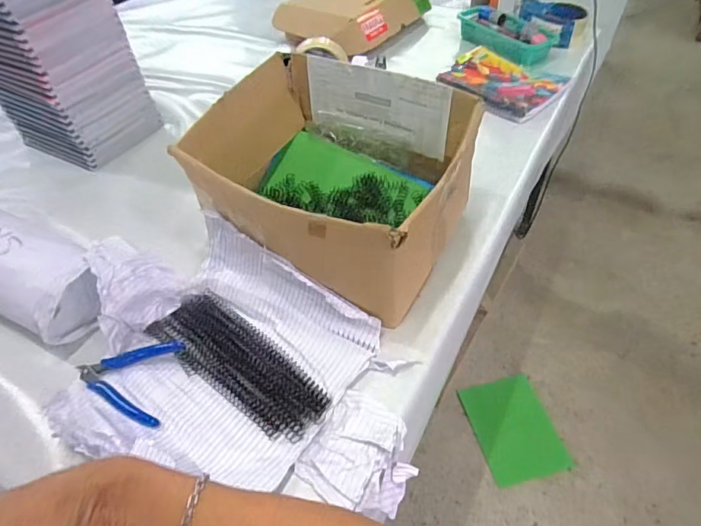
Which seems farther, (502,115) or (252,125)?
(502,115)

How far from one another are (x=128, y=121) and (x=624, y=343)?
141.9cm

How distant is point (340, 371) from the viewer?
1.601 ft

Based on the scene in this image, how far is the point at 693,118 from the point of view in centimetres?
192.6

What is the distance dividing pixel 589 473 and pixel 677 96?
5.696 feet

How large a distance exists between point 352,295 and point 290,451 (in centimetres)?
16.8

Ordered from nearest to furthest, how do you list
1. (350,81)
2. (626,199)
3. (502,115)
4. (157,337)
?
(157,337), (350,81), (502,115), (626,199)

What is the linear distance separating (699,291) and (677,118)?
86.0 centimetres

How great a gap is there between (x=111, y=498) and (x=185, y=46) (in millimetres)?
1009

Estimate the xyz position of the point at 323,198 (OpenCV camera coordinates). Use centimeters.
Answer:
(-3.8, -8.9, 64.4)

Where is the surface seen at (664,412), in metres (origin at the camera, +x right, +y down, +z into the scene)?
(0.836, 0.398, 1.232)

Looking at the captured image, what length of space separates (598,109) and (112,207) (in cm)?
204.3

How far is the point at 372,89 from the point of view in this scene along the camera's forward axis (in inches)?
23.55

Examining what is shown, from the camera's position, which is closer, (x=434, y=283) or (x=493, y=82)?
(x=434, y=283)

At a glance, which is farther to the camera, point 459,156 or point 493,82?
point 493,82

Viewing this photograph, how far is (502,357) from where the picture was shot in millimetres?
1377

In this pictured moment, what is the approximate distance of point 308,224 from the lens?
43.4cm

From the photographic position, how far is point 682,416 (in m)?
1.222

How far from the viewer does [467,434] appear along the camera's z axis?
4.062 ft

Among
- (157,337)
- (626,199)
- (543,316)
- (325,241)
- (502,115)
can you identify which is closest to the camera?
(325,241)

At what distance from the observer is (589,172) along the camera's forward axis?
190.4 centimetres

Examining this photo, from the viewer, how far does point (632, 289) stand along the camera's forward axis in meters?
1.519

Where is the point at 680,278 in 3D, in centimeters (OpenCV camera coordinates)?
(108.0, 5.1, 151.5)
